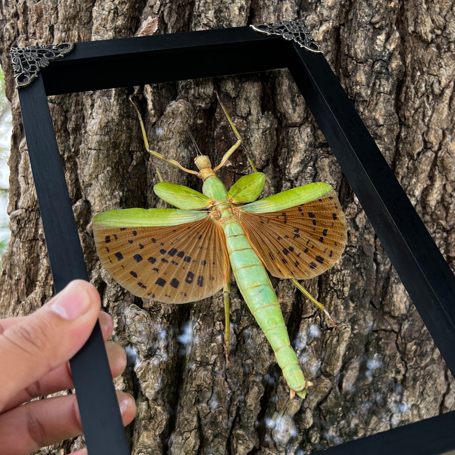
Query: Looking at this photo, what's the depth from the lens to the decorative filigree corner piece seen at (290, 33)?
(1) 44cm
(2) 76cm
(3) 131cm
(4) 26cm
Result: 4
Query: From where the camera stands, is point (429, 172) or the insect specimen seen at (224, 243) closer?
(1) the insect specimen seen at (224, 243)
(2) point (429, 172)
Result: 1
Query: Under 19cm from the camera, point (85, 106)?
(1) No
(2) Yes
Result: 1
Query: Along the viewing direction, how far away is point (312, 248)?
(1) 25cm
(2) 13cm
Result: 1
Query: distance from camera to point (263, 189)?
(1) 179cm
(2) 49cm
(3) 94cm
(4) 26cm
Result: 4
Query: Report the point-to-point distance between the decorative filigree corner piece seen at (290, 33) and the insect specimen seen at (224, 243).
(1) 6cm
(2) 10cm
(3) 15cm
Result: 2
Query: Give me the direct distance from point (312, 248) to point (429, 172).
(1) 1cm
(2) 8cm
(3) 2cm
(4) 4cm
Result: 2
